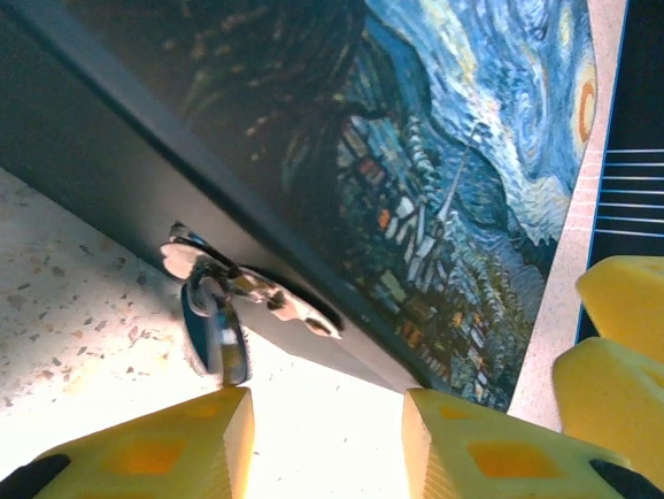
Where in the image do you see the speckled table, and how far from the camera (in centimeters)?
(35, 282), 9.7 centimeters

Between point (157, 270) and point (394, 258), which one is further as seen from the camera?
point (157, 270)

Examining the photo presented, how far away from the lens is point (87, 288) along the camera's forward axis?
0.106m

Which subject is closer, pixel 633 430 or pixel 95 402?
pixel 633 430

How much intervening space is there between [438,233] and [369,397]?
0.476 ft

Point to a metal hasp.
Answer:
(255,291)

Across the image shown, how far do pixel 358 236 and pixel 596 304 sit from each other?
113 mm

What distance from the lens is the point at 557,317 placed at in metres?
0.477

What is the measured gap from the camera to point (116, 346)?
0.113 meters

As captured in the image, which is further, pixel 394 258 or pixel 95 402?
pixel 95 402

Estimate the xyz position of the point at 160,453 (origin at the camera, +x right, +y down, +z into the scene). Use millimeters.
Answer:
(-27, 32, 69)

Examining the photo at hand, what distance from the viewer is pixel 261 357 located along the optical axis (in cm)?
15.3

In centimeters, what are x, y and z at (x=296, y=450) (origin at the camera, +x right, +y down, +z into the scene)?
(-1.4, 7.7, 17.2)

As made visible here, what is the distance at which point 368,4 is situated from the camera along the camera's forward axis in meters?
0.060

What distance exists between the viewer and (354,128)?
62 millimetres

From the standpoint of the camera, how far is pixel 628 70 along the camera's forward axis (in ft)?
2.033

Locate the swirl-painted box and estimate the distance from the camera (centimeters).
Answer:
(437,144), 7.7 centimeters

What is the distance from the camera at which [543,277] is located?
13.1 cm

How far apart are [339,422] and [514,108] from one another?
0.475 ft

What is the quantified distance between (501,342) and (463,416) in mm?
40
